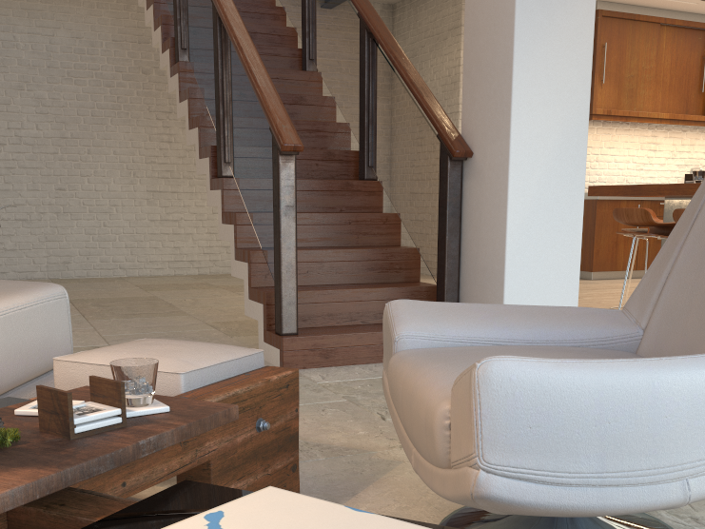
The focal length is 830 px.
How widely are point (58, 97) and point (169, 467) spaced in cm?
770

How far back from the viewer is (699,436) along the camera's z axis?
142 centimetres

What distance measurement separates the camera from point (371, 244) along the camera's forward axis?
4895mm

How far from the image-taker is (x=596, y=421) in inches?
53.3

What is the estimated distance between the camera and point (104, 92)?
8.82m

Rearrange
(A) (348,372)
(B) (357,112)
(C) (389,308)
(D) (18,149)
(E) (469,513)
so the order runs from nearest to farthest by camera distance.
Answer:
(E) (469,513), (C) (389,308), (A) (348,372), (B) (357,112), (D) (18,149)

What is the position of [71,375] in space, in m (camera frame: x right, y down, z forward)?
(-0.69, 0.27, 2.03)

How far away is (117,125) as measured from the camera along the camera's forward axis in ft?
29.2

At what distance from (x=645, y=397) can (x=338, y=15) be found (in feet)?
15.2

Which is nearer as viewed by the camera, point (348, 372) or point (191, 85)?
point (348, 372)

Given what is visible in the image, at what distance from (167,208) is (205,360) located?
24.2ft

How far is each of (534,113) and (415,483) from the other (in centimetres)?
223

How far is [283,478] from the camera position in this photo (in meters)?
2.11

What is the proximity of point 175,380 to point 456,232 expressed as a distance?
8.64ft

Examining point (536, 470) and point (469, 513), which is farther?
point (469, 513)

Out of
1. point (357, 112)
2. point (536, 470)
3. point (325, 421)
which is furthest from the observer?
point (357, 112)

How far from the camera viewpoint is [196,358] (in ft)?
6.58

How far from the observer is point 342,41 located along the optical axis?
5547 millimetres

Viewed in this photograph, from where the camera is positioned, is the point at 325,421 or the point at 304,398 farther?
the point at 304,398

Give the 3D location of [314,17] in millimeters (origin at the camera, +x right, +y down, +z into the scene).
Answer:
(-258, -1674, 5992)

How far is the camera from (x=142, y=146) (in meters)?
9.00

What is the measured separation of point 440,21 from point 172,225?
3.55 metres

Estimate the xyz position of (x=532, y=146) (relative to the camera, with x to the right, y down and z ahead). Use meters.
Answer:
(0.84, -0.55, 3.98)
